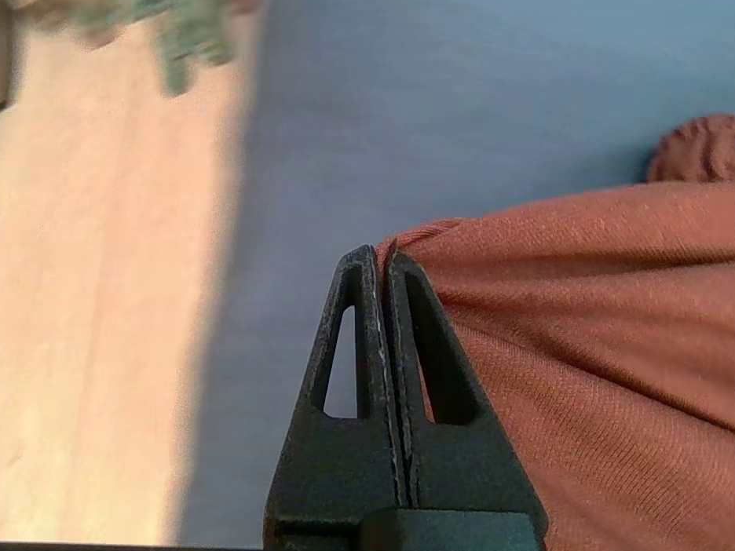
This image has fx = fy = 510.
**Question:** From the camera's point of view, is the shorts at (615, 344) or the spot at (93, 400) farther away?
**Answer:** the spot at (93, 400)

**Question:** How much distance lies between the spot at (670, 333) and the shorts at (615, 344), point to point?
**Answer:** Roughly 16 mm.

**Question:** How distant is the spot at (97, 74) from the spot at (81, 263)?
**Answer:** Straight line: 328 mm.

